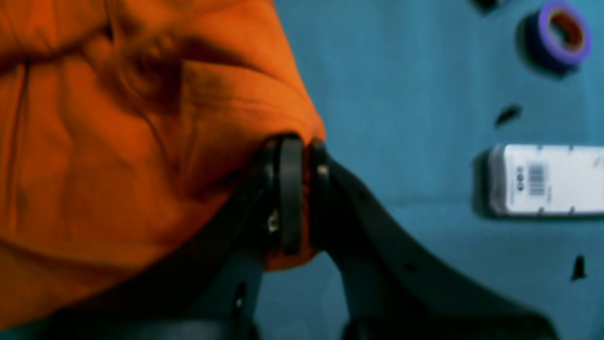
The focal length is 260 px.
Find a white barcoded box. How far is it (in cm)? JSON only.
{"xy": [547, 179], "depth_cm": 17.1}
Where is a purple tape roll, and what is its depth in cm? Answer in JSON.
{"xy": [559, 35], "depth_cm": 18.9}
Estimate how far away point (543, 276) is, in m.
0.185
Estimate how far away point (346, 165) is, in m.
0.187
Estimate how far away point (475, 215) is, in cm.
18.6
